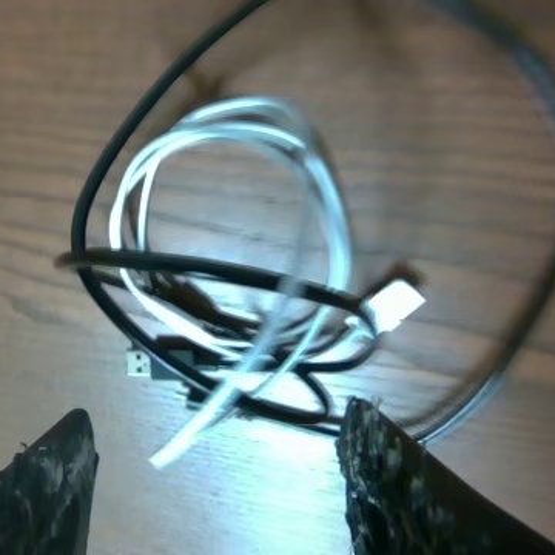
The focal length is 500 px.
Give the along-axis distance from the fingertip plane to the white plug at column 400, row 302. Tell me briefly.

About 98 mm.

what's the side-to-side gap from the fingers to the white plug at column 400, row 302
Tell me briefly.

For the white plug at column 400, row 302: 74 mm to the right.

